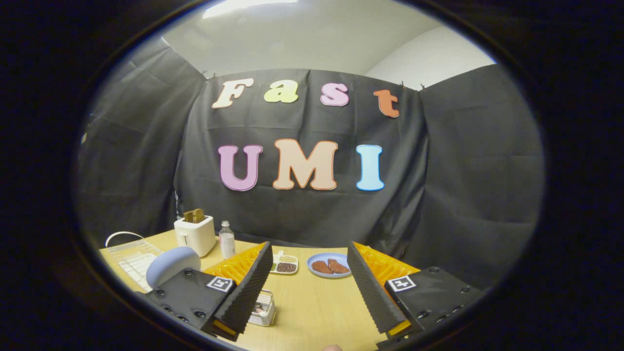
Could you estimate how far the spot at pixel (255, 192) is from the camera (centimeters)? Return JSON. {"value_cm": 89.2}
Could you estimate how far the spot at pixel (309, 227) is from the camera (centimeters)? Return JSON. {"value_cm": 88.4}
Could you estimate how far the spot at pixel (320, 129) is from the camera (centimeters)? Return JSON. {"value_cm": 93.3}
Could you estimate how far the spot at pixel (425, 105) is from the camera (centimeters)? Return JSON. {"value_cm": 89.3}
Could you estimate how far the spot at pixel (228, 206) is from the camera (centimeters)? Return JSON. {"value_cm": 88.4}
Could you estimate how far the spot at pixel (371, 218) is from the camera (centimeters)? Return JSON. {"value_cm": 84.8}
